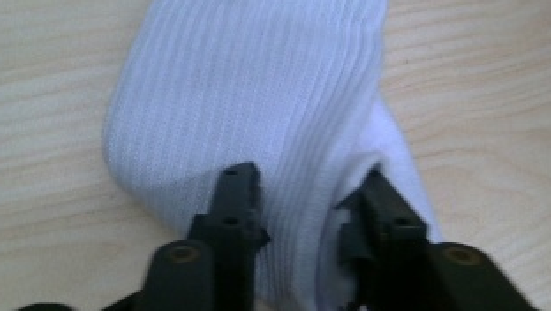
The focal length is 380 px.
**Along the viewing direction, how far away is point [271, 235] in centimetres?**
Its depth is about 9.2 centimeters.

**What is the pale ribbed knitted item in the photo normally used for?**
It appears to be a sock, which is normally worn to cover and warm the foot.

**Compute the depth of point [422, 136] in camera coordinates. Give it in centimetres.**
Roughly 13.6 centimeters.

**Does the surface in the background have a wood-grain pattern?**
Yes, the surface has a light wood-grain pattern.

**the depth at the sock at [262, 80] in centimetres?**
I'd say 10.0 centimeters.

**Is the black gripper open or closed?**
The gripper is open, as its two fingers are visibly apart.

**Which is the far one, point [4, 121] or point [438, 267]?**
point [4, 121]

